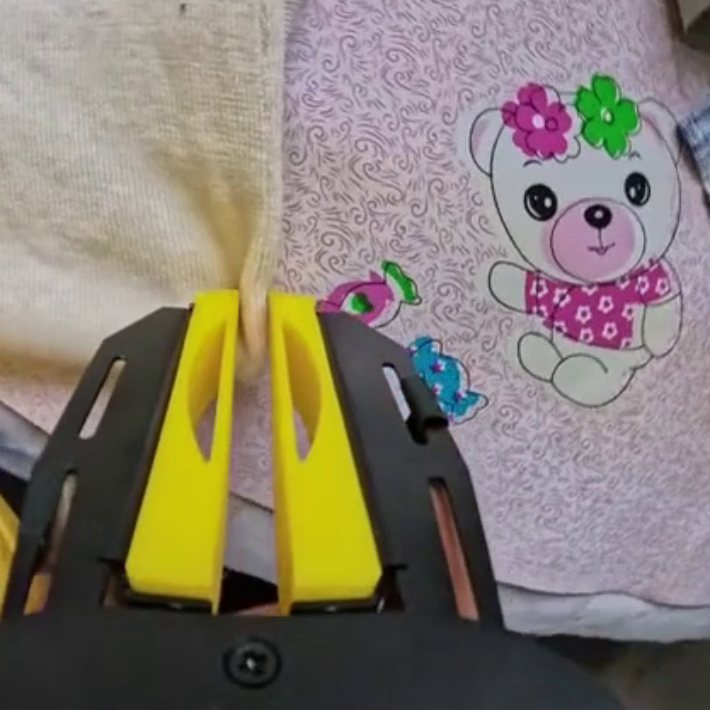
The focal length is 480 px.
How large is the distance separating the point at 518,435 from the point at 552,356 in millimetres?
38

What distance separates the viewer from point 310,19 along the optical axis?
0.150 meters

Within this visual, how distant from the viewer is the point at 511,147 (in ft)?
0.577

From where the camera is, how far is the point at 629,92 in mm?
174

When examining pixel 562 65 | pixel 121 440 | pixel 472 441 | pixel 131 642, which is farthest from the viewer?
pixel 472 441

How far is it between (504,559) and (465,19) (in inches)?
9.79

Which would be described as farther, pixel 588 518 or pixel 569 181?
pixel 588 518

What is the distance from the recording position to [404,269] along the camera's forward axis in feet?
0.609

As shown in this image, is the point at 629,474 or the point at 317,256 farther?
the point at 629,474

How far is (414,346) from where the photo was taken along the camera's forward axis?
0.647 feet

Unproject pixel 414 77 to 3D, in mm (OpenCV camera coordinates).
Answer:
(27, -103, 163)

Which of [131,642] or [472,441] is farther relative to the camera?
[472,441]

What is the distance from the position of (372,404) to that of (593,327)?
15.6 cm

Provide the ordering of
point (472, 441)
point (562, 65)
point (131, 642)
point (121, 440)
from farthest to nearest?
1. point (472, 441)
2. point (562, 65)
3. point (121, 440)
4. point (131, 642)

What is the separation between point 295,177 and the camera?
16.9 cm

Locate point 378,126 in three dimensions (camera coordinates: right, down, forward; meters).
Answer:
(0.012, -0.084, 0.167)

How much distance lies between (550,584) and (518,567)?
0.106 ft

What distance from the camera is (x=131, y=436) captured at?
0.244ft

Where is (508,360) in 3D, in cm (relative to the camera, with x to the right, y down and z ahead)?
(6.6, 0.3, 20.5)

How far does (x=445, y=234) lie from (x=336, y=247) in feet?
0.142

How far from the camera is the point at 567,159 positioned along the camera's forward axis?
18.0 cm

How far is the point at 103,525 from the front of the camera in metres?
0.062

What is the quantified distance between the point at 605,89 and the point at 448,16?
7.4 cm
